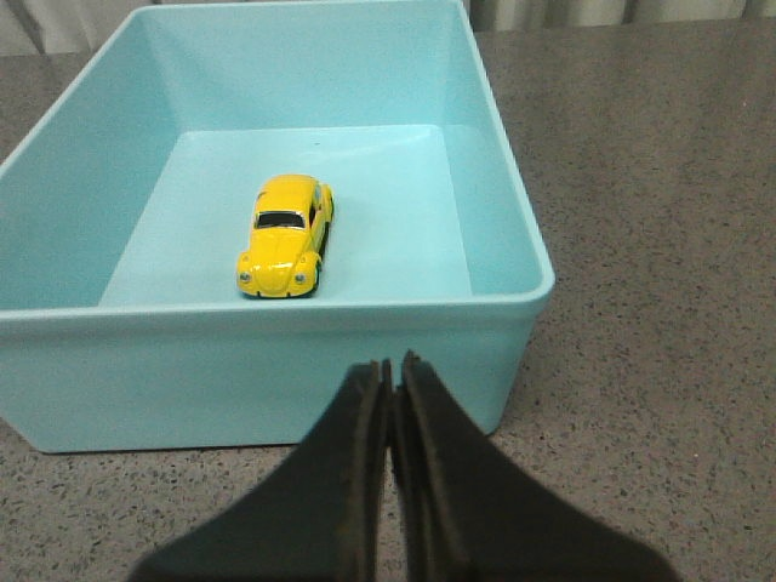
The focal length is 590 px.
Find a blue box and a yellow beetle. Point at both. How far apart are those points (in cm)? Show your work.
Blue box: pixel (136, 346), depth ≈ 22.0 cm
Yellow beetle: pixel (281, 261), depth ≈ 33.7 cm
Offset across the image ≈ 4.5 cm
Depth offset = 33.7 - 22.0 = 11.7 cm
Straight-line distance = √(offset across the image² + depth offset²) = √(4.5² + 11.7²) = 12.5 cm
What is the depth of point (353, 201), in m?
0.426
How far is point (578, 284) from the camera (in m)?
0.359
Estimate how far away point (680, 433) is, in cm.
28.1
